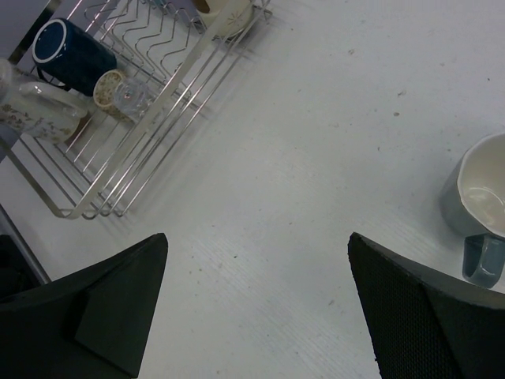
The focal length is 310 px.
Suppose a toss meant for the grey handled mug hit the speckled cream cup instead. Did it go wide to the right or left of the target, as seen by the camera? left
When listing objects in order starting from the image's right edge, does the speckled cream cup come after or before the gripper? after
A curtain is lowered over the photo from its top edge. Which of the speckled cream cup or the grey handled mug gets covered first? the speckled cream cup
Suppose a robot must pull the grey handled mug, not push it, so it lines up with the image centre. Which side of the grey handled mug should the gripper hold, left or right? left
